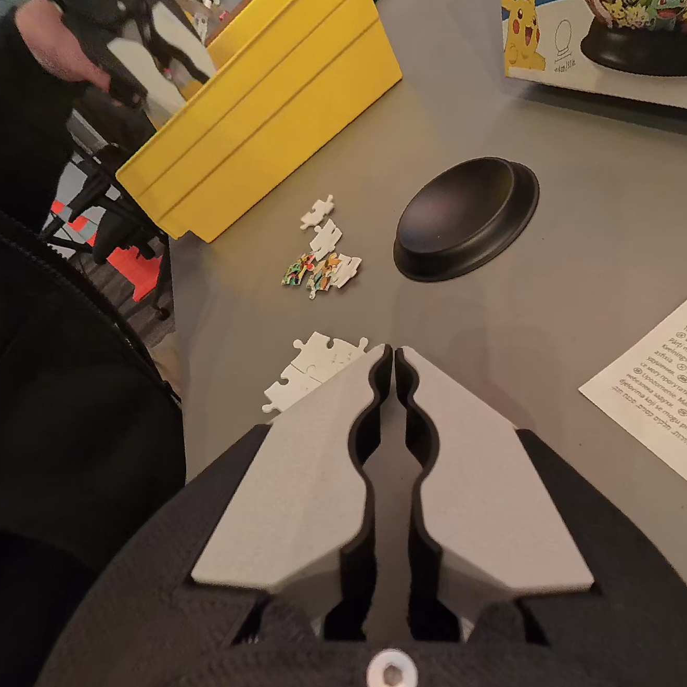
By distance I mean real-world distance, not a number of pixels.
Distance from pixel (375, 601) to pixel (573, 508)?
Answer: approx. 11.3 cm
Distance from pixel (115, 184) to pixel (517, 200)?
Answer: approx. 207.4 cm
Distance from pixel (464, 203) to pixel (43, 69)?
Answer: approx. 45.1 cm
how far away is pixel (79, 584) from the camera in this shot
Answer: approx. 22.5 cm
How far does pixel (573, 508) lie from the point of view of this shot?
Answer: approx. 6.9 cm
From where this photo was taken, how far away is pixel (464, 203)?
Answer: approx. 24.0 cm
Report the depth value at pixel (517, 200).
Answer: approx. 22.0 cm
